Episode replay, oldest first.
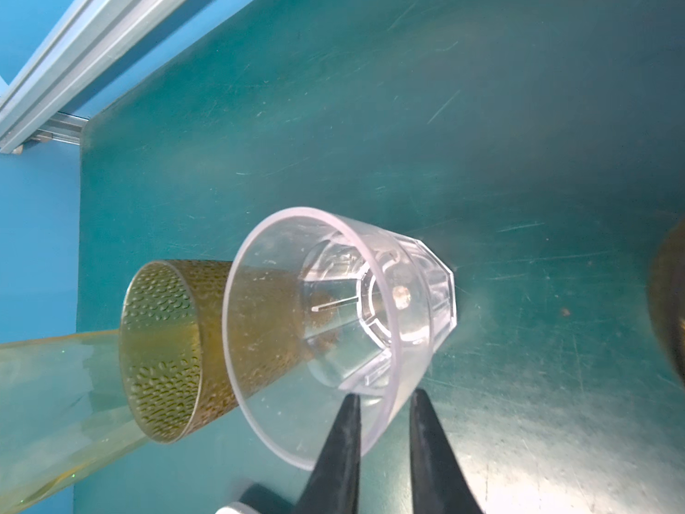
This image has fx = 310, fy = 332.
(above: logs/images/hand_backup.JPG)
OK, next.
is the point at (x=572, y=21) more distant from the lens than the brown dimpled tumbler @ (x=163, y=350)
no

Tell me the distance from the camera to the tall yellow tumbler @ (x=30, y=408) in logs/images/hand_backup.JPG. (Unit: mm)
177 millimetres

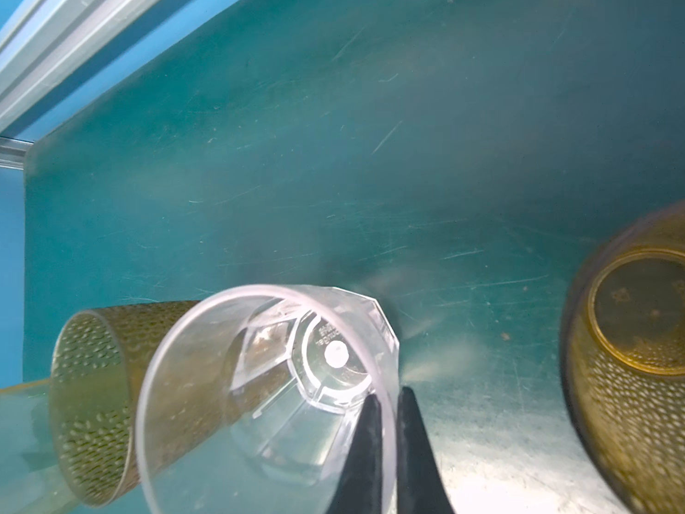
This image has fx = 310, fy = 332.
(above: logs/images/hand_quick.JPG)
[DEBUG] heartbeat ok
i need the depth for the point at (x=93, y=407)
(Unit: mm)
173 millimetres

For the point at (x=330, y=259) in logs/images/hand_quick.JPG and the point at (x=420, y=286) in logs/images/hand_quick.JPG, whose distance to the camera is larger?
the point at (x=330, y=259) in logs/images/hand_quick.JPG

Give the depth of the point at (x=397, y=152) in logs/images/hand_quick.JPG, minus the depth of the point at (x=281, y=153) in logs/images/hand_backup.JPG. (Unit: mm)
-78 millimetres

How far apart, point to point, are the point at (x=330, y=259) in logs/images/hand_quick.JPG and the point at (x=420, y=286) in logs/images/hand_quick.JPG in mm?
62 millimetres

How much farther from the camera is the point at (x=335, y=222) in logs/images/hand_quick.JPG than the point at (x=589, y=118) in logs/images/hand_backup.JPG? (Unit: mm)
72 millimetres

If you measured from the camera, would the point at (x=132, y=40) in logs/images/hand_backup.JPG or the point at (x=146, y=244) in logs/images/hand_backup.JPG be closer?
the point at (x=132, y=40) in logs/images/hand_backup.JPG

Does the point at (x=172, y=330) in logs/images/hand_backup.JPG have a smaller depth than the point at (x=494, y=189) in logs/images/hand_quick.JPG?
no

